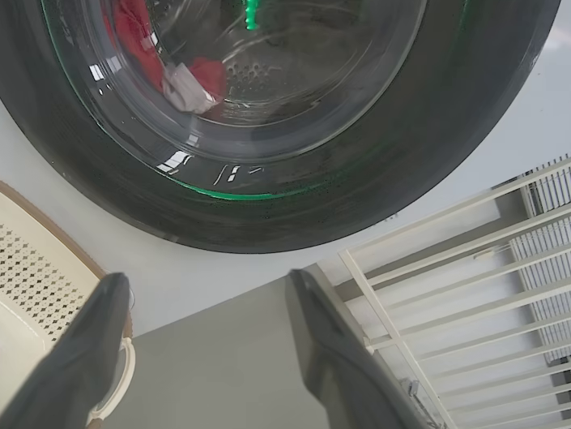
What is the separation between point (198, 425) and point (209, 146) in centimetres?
57.7

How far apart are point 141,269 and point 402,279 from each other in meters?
1.289

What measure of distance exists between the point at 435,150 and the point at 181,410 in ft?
2.064

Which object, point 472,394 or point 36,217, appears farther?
point 472,394

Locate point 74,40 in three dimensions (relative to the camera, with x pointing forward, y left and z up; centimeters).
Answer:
(34.0, 19.5, 16.4)

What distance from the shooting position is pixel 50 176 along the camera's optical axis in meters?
0.432

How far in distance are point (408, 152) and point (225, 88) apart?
0.224 m

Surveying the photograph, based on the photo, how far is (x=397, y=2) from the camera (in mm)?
379

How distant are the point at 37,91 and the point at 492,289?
5.500 feet

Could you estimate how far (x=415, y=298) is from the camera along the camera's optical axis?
1644 mm

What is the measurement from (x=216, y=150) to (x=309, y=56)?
0.145 m

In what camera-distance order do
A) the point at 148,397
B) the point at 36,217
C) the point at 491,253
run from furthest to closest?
the point at 491,253 > the point at 148,397 > the point at 36,217

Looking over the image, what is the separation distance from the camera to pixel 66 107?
13.79 inches

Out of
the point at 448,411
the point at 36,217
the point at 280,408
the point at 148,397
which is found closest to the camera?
the point at 36,217

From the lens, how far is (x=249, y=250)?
0.448m

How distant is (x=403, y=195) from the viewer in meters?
0.416

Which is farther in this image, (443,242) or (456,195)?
(443,242)

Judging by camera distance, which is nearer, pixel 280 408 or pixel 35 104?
pixel 35 104

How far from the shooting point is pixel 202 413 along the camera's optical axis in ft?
2.508

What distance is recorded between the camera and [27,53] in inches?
12.59

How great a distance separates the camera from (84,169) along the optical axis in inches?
15.04

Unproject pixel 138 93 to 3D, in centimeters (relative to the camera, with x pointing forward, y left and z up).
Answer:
(40.4, 15.7, 12.9)

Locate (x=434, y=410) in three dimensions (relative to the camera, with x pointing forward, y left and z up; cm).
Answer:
(202.6, -69.8, -94.0)
